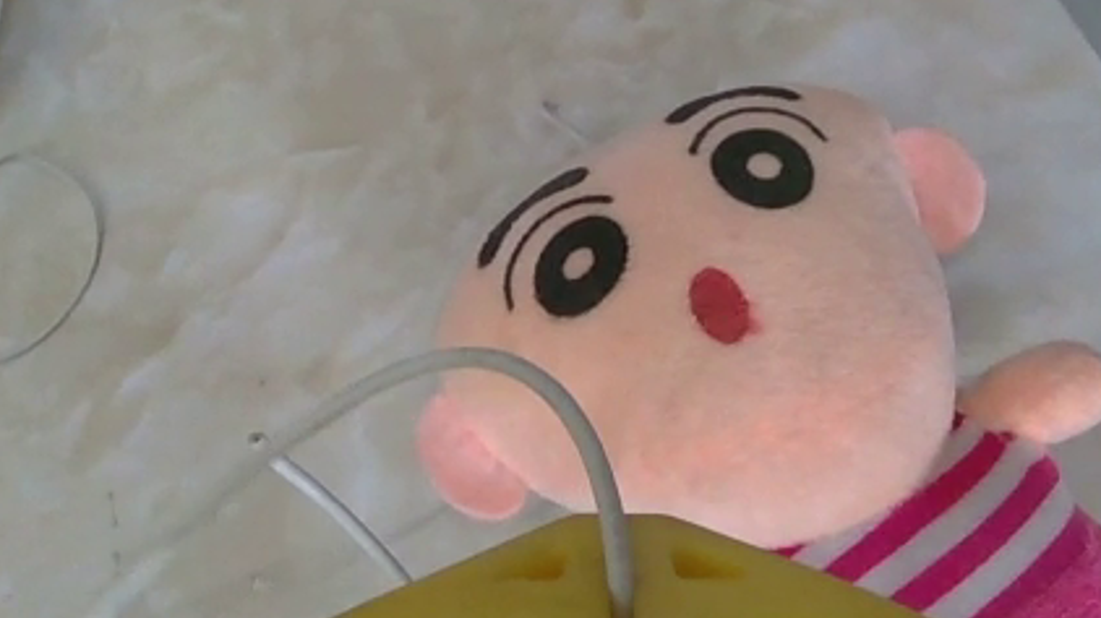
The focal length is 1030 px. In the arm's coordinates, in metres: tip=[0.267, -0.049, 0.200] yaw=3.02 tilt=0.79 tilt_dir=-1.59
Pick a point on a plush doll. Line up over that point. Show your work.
Plush doll: pixel (734, 301)
Spot straight below the gripper: (679, 547)
Offset right in the image ~ 0.015 m
Offset up in the image ~ 0.046 m
Image right, in the arm's axes = (cos(yaw), sin(yaw)) = (cos(3.02), sin(3.02)) = (-0.993, 0.121)
Image up, in the arm's axes = (-sin(yaw), cos(yaw)) = (-0.121, -0.993)
Move = offset right * image right + offset up * image up = 0.015 * (-0.993, 0.121) + 0.046 * (-0.121, -0.993) = (-0.020, -0.044) m
Goal = tip + move = (0.267, -0.049) + (-0.020, -0.044) = (0.247, -0.093) m
Distance to move = sqrt((-0.020)**2 + (-0.044)**2) = 0.048 m
Lined up already (within 0.02 m)? 0.048 >= 0.02, so no
